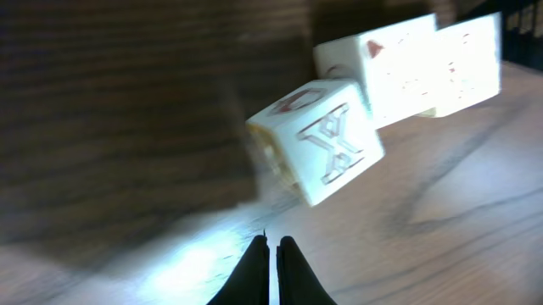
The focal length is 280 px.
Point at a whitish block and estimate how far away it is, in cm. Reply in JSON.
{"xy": [385, 56], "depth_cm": 8.7}
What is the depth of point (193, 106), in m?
0.097
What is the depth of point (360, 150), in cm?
8.9
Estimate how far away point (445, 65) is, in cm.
9.6
